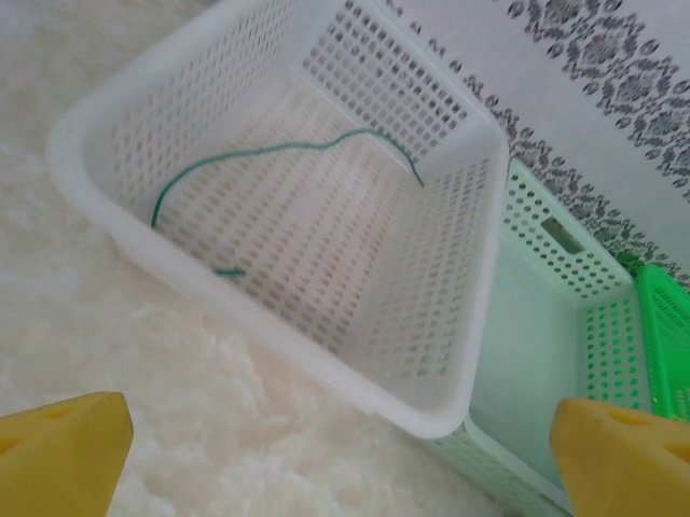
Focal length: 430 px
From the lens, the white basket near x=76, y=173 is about 181 mm away.
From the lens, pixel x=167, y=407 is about 260 mm away.
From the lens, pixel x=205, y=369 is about 282 mm away.
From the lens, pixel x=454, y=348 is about 279 mm away.
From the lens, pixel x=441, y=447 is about 338 mm away.
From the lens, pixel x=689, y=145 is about 463 mm away.
